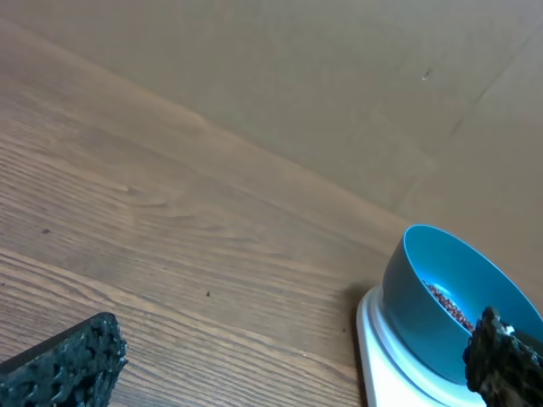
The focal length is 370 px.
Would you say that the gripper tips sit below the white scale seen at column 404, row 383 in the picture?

no

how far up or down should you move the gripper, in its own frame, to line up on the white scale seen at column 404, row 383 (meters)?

down by 0.20

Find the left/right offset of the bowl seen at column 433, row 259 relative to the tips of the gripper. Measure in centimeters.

right by 15

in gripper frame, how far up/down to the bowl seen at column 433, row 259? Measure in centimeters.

down by 17

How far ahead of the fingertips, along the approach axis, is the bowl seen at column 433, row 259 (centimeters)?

28

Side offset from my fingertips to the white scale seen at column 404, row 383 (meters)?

right by 0.09

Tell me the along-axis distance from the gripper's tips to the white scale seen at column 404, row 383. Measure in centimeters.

14

